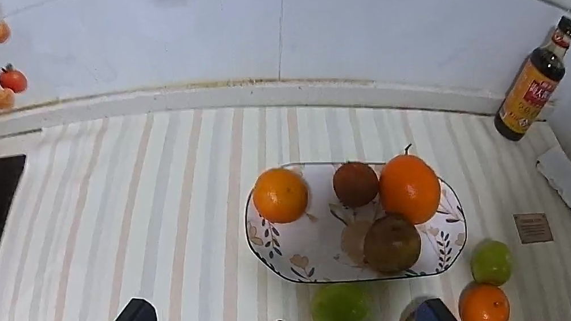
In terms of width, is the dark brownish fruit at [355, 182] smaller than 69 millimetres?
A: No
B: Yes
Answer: B
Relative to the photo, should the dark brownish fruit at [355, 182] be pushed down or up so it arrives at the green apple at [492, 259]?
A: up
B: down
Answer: B
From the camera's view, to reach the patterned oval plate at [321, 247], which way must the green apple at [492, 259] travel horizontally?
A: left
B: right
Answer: A
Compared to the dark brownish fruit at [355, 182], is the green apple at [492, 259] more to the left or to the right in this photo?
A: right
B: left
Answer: A
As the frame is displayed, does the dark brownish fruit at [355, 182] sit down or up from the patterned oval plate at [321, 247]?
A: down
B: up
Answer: B
